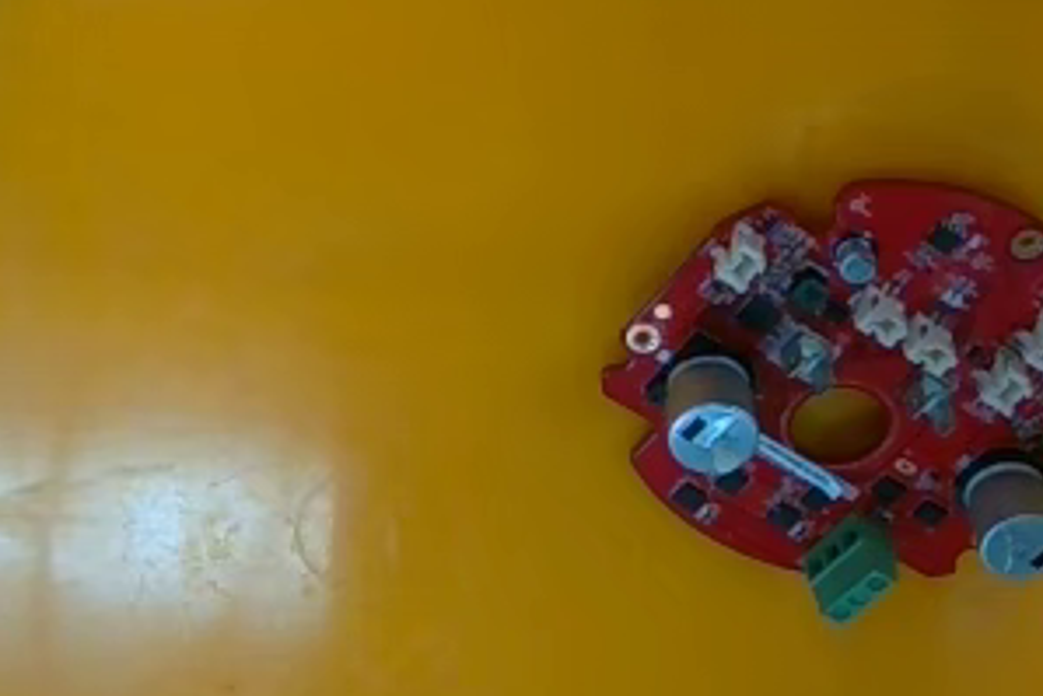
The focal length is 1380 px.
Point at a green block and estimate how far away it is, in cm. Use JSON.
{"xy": [855, 568], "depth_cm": 26.1}
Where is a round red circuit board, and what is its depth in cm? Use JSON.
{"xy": [960, 327], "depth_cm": 24.4}
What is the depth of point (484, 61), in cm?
23.6
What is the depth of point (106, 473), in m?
0.27
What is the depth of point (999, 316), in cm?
24.3
